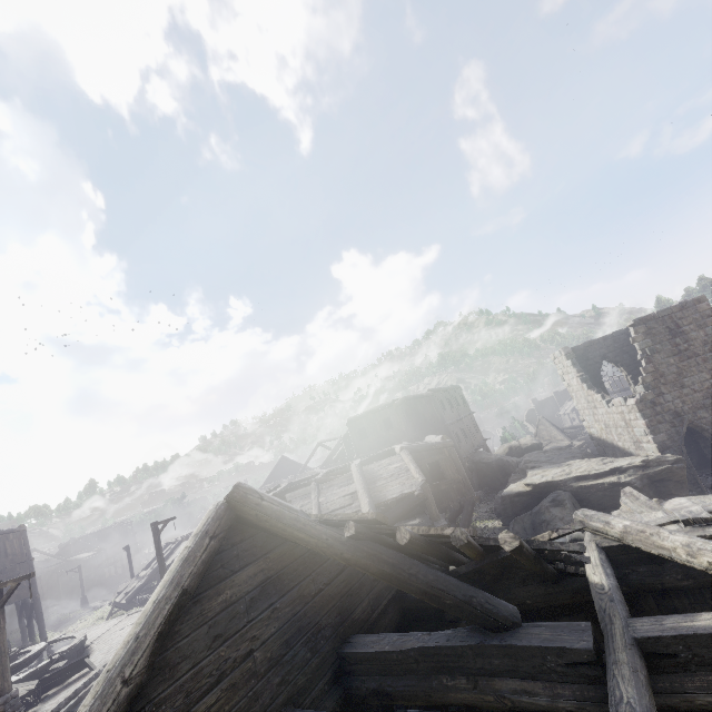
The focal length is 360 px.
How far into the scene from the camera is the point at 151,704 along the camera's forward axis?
3965 millimetres

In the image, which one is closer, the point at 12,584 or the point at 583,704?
the point at 583,704

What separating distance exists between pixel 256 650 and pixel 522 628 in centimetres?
385

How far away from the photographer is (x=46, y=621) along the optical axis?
40969 mm

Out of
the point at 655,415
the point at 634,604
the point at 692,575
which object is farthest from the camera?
the point at 655,415

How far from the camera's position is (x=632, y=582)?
625cm

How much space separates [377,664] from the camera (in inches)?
230

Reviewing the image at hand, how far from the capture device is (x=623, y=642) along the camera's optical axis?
14.0 feet

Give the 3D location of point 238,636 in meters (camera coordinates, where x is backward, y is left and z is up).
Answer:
(-5.01, 1.65, -3.95)

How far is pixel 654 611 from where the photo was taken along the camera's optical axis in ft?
20.4

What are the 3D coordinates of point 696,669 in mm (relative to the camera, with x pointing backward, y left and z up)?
(-4066, -3895, -3577)

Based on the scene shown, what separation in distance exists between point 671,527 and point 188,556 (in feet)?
26.7

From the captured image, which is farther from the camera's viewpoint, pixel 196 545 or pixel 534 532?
pixel 534 532

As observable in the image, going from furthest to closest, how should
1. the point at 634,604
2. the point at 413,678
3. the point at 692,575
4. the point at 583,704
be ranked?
the point at 634,604, the point at 692,575, the point at 413,678, the point at 583,704

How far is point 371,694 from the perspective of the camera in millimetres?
5816

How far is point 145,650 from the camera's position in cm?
391

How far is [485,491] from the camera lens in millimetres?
28109

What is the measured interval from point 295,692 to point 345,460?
25944 mm

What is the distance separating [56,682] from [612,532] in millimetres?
21399

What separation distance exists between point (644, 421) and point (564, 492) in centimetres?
600

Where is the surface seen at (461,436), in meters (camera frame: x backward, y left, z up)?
(-28.92, -8.54, -6.55)

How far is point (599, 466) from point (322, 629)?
17128mm
